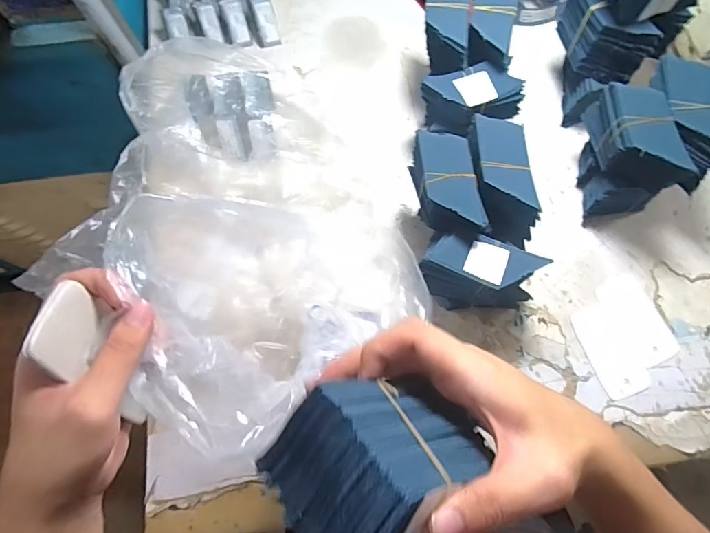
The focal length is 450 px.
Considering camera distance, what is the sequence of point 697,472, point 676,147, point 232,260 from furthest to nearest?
point 697,472 > point 232,260 > point 676,147

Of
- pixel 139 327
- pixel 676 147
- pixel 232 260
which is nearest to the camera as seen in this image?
pixel 139 327

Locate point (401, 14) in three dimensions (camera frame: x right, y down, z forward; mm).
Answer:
(71, -379, 649)

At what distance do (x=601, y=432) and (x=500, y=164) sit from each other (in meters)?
0.251

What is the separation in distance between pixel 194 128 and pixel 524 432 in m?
0.494

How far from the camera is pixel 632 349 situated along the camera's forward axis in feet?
1.627

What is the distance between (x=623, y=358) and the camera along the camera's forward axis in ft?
1.618

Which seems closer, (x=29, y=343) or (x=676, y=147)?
(x=29, y=343)

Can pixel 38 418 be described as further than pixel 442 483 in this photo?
Yes

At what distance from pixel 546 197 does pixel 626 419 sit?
27.2 cm

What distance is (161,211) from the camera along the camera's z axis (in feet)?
1.835

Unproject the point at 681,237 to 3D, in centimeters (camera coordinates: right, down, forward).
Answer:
(40.0, -3.6, 51.6)

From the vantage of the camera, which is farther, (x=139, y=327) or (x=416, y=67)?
(x=416, y=67)

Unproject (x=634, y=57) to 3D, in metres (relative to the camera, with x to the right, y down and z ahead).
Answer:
(0.304, -0.227, 0.451)

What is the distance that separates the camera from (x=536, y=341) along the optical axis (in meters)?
0.509

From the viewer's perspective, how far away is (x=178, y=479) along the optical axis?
0.518 meters

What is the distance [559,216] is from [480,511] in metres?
0.432

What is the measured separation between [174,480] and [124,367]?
1.011 feet

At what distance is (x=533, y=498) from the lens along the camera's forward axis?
20.2cm

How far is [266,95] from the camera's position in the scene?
1.962 feet

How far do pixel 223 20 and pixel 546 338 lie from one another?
0.622 m

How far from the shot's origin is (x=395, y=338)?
24.3 centimetres

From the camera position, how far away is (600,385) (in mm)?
489
